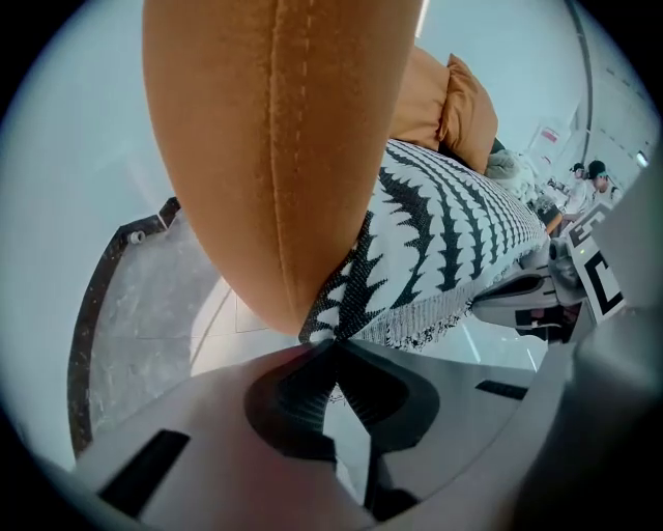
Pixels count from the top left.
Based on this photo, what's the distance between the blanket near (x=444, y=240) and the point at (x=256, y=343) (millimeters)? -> 394 millimeters
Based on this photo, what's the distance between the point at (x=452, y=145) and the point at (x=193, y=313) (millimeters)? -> 996 millimeters
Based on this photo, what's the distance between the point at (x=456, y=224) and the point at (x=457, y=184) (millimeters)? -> 117 millimeters
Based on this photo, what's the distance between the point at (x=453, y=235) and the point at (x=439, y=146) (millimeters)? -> 566 millimeters
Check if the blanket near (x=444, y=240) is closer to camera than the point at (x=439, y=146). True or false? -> True
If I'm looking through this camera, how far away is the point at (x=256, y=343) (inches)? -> 12.3 inches
